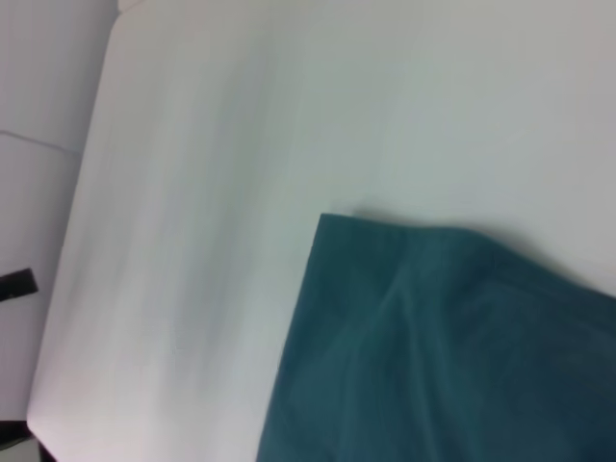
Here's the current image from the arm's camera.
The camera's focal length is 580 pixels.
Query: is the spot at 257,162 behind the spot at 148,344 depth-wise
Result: No.
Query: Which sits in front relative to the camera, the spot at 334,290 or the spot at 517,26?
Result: The spot at 517,26.
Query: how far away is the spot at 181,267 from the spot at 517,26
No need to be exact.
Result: 361mm.
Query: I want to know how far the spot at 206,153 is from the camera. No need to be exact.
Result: 568mm.
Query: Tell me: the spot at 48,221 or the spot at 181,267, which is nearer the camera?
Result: The spot at 181,267.
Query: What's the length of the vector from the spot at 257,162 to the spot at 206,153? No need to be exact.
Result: 94mm.
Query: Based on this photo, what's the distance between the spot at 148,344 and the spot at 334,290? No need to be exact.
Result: 264mm.
